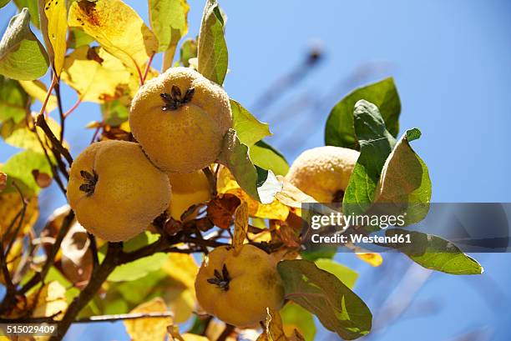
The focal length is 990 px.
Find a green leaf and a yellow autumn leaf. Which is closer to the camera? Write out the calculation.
Green leaf: pixel (367, 157), depth ≈ 71.8 cm
Yellow autumn leaf: pixel (252, 204), depth ≈ 79.5 cm
Comparison: 71.8 < 79.5
Closer to the camera: green leaf
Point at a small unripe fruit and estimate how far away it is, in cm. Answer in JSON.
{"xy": [180, 120], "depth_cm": 67.9}
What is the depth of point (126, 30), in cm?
77.5
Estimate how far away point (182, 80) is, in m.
0.699
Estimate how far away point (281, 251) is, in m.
0.796
